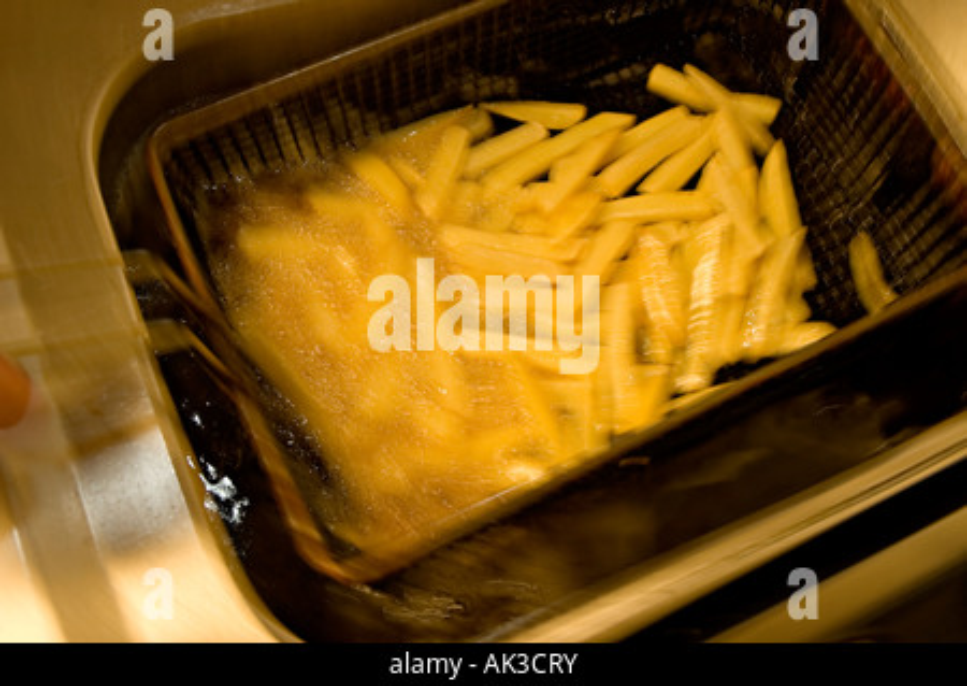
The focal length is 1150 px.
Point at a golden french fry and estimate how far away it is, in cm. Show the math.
Pixel: (703, 312)
Edge pixels: (693, 392), (714, 222)
Size in pixels = √((714 - 693)² + (392 - 222)²) = 171 px
Real size ≈ 7.4 cm
Distance = focal length · real size / size in pixels = 1150 · 7.4 / 171 = 49.8 cm
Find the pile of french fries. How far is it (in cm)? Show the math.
Pixel: (551, 220)
Edge pixels: (241, 327), (796, 216)
Size in pixels = √((796 - 241)² + (327 - 216)²) = 566 px
Real size ≈ 24.9 cm
Distance = focal length · real size / size in pixels = 1150 · 24.9 / 566 = 50.6 cm
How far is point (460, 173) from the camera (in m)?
0.520
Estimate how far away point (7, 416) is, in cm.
41.0
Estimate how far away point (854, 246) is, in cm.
52.4
